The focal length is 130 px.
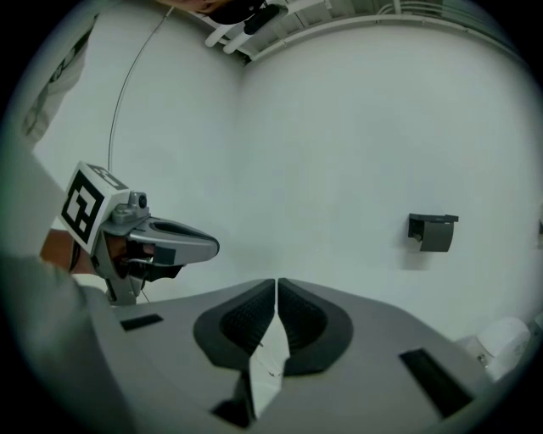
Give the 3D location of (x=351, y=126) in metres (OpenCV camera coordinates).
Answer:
(0.356, -0.414, 0.467)

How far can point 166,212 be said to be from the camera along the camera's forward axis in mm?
554

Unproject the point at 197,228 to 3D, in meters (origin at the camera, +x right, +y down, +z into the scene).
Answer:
(-0.470, 0.076, 0.705)

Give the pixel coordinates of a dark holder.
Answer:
[433,231]

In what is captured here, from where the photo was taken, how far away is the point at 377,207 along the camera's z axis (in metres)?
0.445

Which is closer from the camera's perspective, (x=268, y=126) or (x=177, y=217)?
(x=177, y=217)

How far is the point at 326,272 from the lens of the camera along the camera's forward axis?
58.1cm

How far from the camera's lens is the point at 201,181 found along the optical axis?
2.334 feet

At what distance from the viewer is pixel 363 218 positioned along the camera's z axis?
480mm

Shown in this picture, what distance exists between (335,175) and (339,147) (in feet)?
0.447

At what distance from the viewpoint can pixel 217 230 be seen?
82.2 cm

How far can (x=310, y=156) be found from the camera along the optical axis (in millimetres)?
595

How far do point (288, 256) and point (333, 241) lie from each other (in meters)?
0.270

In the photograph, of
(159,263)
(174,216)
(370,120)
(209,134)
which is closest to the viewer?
(159,263)

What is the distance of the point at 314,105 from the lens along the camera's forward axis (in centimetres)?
55.2

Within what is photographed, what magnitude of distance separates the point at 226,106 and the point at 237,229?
38.46 inches

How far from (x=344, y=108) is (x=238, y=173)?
30.30 inches
